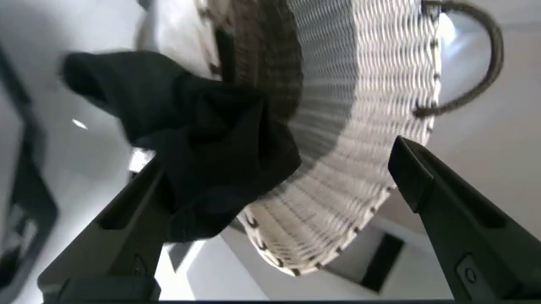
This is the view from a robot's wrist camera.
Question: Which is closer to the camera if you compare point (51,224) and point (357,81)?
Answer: Point (357,81)

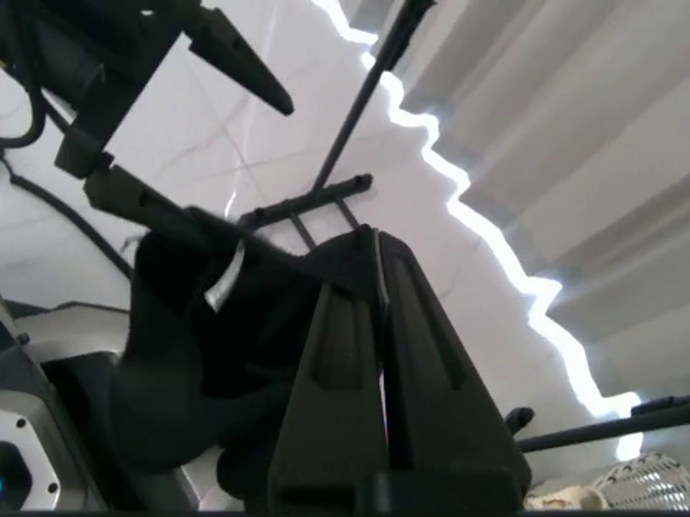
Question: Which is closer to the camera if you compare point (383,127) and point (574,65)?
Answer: Point (574,65)

